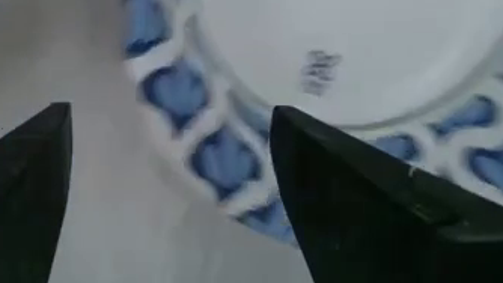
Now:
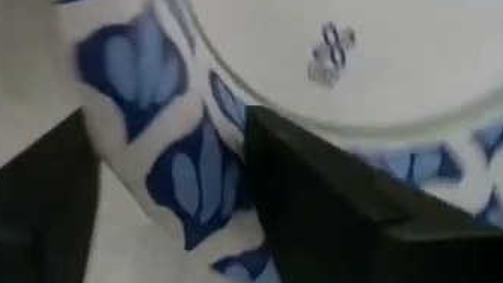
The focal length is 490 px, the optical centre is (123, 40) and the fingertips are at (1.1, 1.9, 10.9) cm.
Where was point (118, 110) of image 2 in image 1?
[167, 119]
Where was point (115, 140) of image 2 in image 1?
[164, 138]
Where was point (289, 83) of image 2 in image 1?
[287, 93]
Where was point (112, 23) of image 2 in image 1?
[159, 67]
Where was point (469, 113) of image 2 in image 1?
[423, 112]
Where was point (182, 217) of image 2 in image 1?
[214, 186]
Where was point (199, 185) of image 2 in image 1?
[223, 164]
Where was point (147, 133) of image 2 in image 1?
[185, 132]
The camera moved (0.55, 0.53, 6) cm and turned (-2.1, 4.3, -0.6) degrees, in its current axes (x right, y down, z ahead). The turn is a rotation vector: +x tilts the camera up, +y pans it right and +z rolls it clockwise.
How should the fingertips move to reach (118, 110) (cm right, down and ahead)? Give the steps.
Same point in image 1: (167, 119)
Lens distortion: small, but the shift is too small to rely on once the turn is undone
Depth ≈ 9.7 cm
Right of the camera = (x − centre x) × depth ÷ focal length = (118 − 123) × 9.7 ÷ 490 = -0.1 cm
Down from the camera = (y − centre y) × depth ÷ focal length = (110 − 40) × 9.7 ÷ 490 = 1.4 cm
From the fingertips = (right, down, depth) − fingertips = (-0.1, 1.4, 9.7) − (1.1, 1.9, 10.9) = (-1.2, -0.5, -1.2) cm
Would closing now pinch that exact spot? yes
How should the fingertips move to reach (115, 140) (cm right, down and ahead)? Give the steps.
Same point in image 1: (164, 138)
Lens distortion: small
With the camera's turn undone = (164, 138) rotated by (2.1, -4.3, 0.6) degrees = (126, 119)
Shift in y = 119 − 140 = -21 px
Pixels from centre = 119 − 40 = 79 px
Depth = (focal length × move down − pixels from centre × move ahead) ÷ shift = (490 × 0.53 − 79 × 6) ÷ (-21) = (259.7 − 474) ÷ (-21) = -214.3 ÷ (-21) = 10.2 cm
Right of the camera = (x − centre x) × depth ÷ focal length = (115 − 123) × 10.2 ÷ 490 = -0.2 cm
Down from the camera = (y − centre y) × depth ÷ focal length = (140 − 40) × 10.2 ÷ 490 = 2.1 cm
From the fingertips = (right, down, depth) − fingertips = (-0.2, 2.1, 10.2) − (1.1, 1.9, 10.9) = (-1.3, 0.2, -0.7) cm
Would closing now pinch that exact spot? yes
